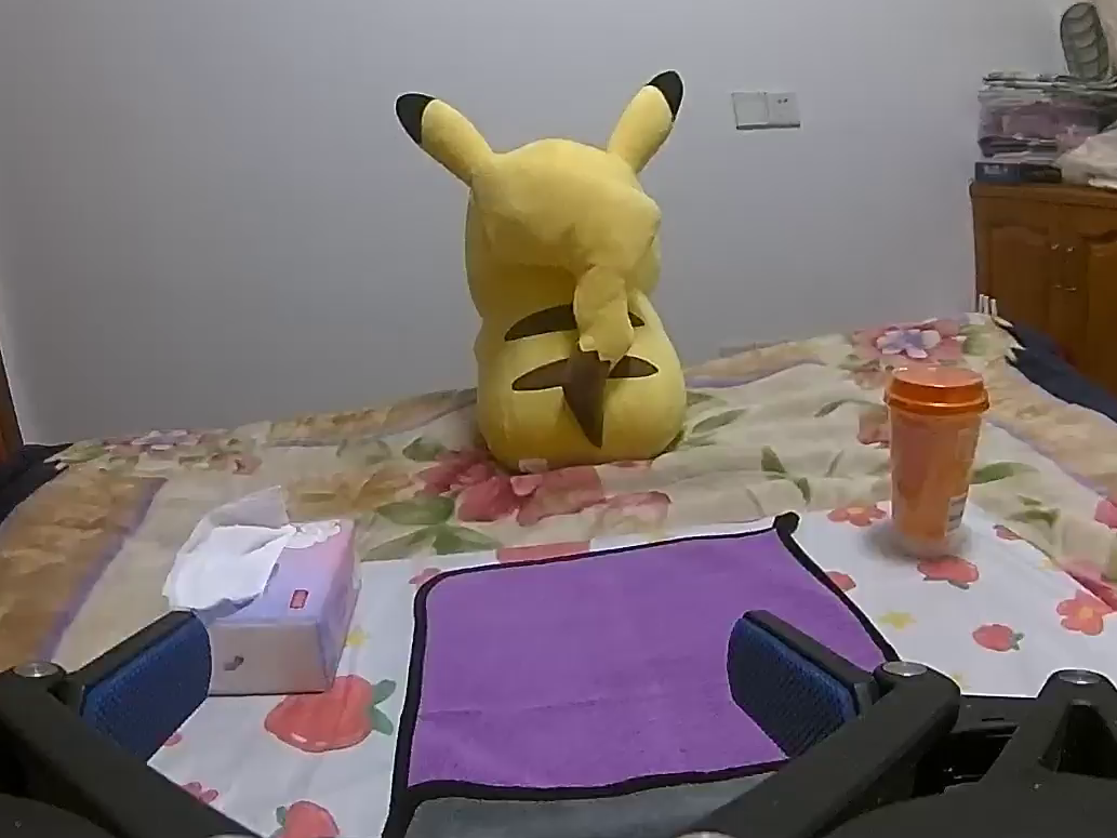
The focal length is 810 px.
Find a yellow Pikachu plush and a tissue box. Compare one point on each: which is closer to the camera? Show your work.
Yellow Pikachu plush: pixel (577, 360), depth ≈ 83.5 cm
Tissue box: pixel (283, 642), depth ≈ 48.9 cm
Compare the depths: 48.9 < 83.5
Closer to the camera: tissue box
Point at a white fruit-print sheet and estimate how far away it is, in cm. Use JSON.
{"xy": [998, 619], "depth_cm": 45.8}
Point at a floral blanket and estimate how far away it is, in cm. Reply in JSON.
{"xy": [788, 423], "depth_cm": 93.2}
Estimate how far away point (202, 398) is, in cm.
194.7
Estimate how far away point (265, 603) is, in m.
0.50
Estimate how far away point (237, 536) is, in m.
0.57
